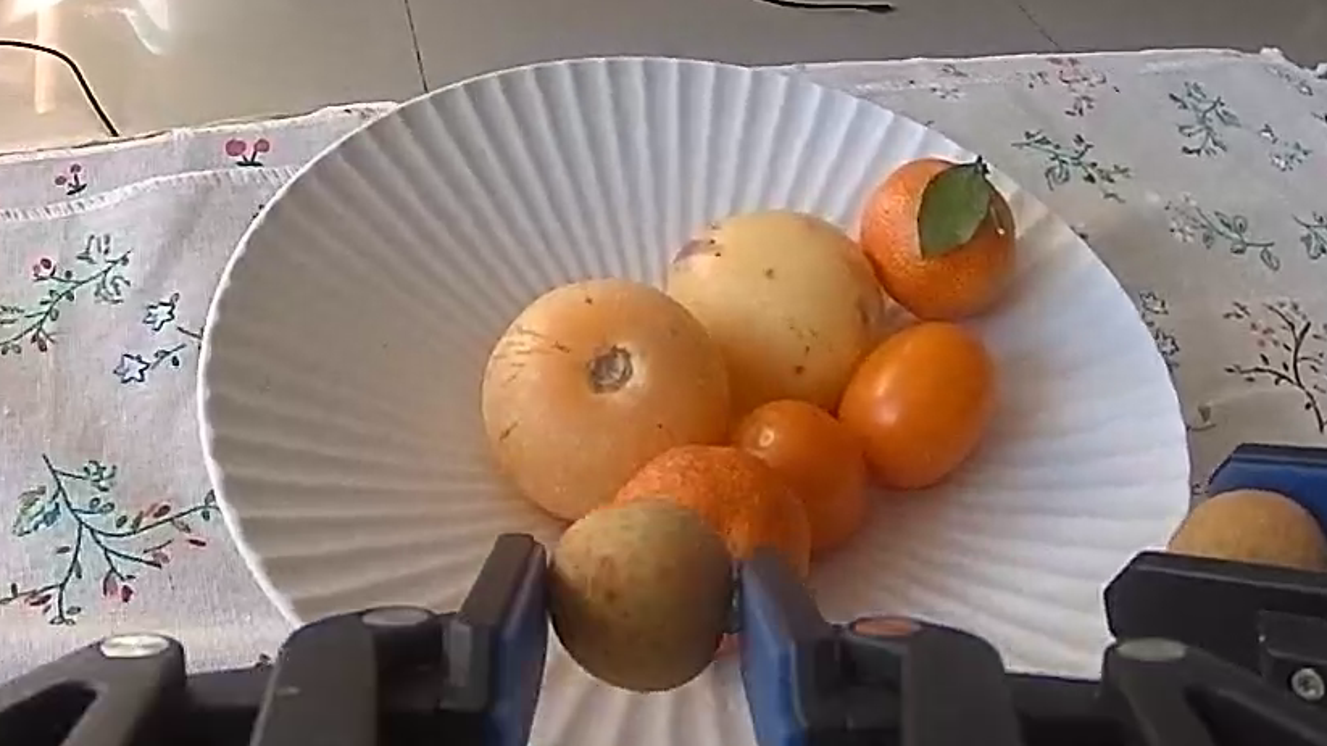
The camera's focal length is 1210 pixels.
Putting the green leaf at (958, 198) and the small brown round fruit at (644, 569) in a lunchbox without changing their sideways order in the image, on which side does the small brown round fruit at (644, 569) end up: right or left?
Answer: left
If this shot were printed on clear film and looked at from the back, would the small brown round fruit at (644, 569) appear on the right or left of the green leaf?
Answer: right
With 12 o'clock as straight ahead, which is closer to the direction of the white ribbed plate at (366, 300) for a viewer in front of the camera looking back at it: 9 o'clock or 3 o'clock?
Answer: 3 o'clock
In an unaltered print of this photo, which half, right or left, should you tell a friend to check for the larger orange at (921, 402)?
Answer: right
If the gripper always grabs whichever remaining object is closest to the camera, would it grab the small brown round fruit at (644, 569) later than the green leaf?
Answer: no
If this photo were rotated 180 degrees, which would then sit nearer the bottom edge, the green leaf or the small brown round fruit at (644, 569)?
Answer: the green leaf
